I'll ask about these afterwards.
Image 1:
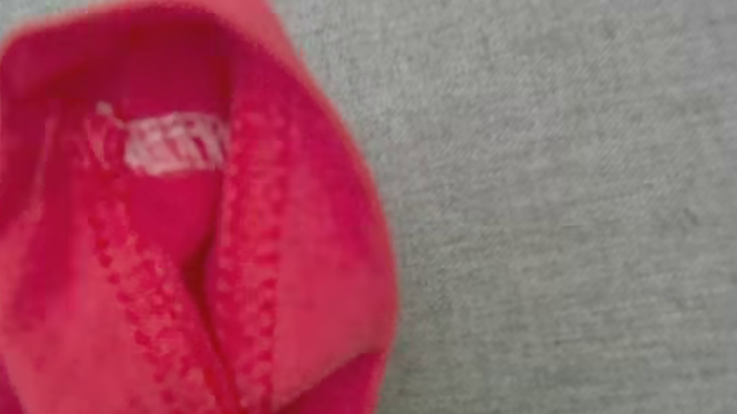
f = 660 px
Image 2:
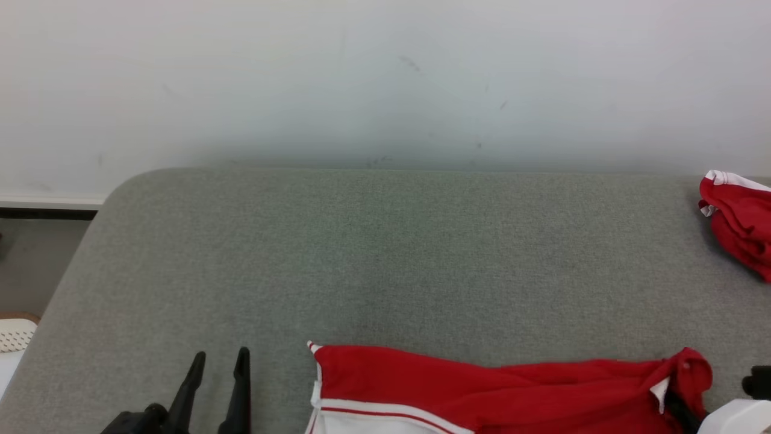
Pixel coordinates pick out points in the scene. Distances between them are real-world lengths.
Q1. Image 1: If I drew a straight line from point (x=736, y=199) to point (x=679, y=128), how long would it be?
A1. Around 1.5 cm.

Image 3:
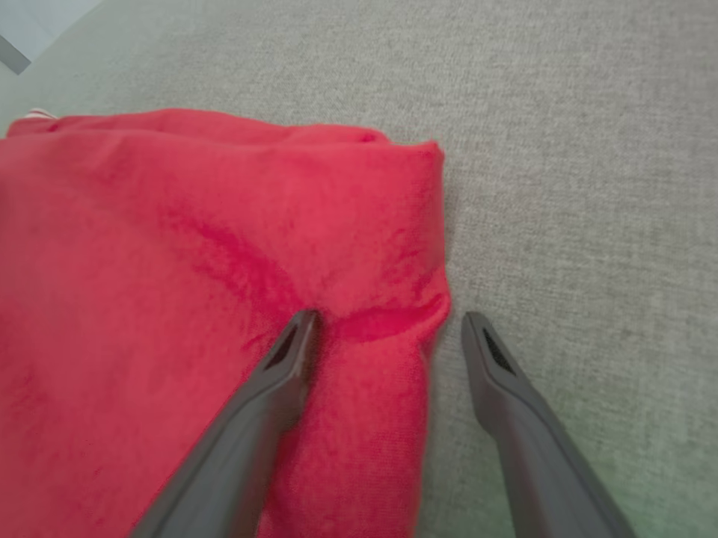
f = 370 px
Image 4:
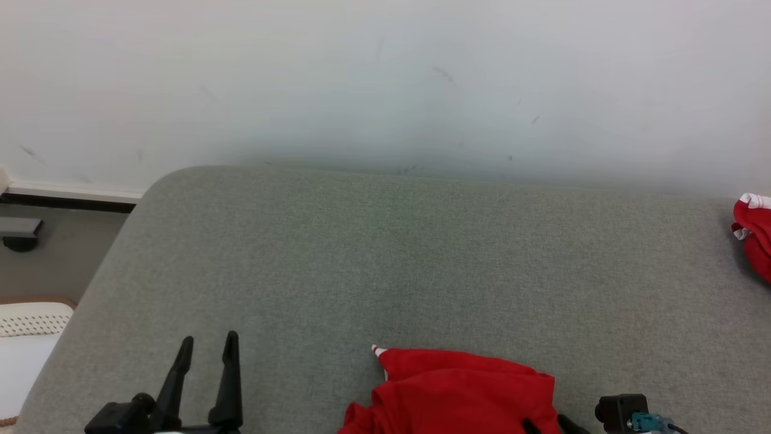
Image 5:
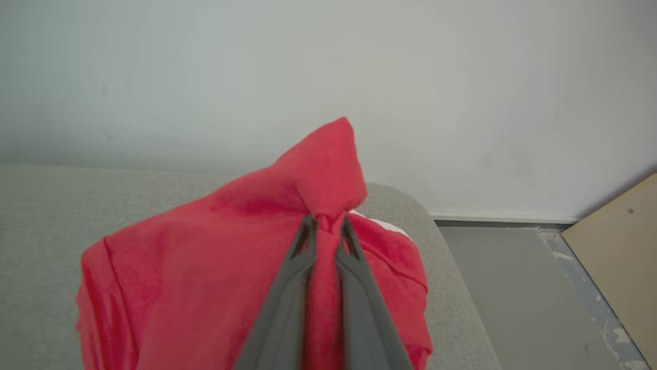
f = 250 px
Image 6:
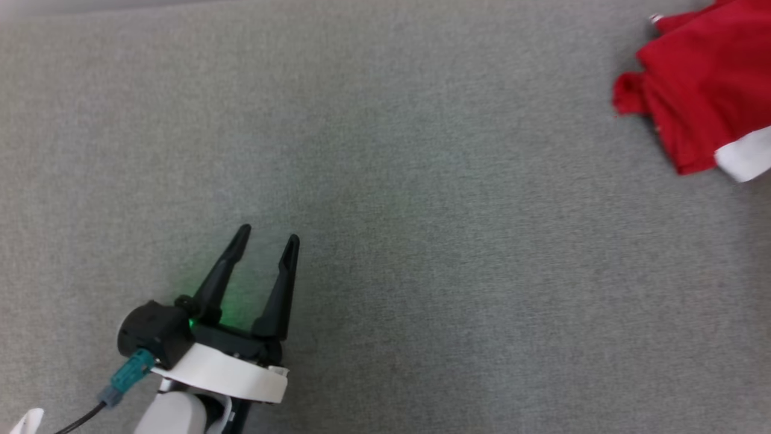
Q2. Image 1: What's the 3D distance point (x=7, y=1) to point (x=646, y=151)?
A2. Approximately 15.9 cm.

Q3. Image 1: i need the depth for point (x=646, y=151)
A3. Roughly 12.1 cm from the viewpoint.

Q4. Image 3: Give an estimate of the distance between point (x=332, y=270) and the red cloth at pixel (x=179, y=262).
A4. Around 5.7 cm.

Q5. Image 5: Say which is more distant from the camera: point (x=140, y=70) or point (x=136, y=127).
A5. The more distant is point (x=136, y=127).

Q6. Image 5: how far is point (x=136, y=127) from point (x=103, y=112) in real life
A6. Approximately 4.7 cm.

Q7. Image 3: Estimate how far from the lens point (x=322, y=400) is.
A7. Estimated at 9.4 cm.

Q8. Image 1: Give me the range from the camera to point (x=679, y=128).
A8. 12.2 cm.

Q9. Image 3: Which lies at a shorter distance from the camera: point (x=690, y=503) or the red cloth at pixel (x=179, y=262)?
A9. Point (x=690, y=503) is the nearer one.

